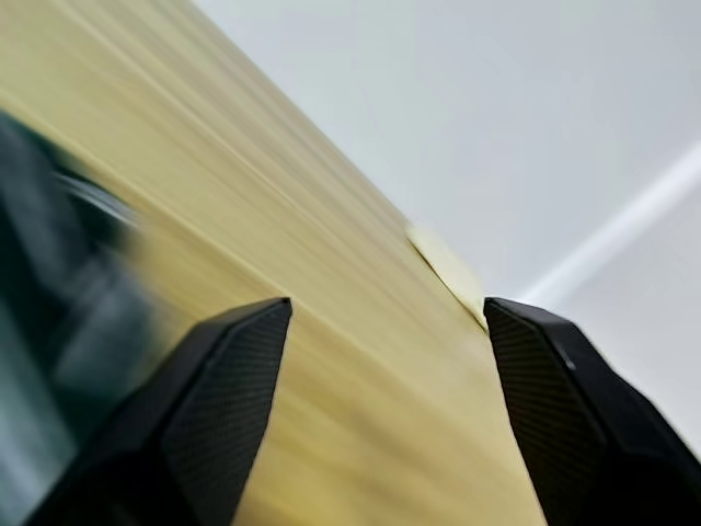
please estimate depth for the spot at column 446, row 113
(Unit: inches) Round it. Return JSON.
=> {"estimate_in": 21}
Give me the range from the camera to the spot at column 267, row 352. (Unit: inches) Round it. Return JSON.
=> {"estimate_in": 3}
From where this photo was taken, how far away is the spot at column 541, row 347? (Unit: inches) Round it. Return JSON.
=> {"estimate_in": 3}
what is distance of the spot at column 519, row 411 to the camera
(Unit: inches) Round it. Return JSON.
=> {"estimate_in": 3}
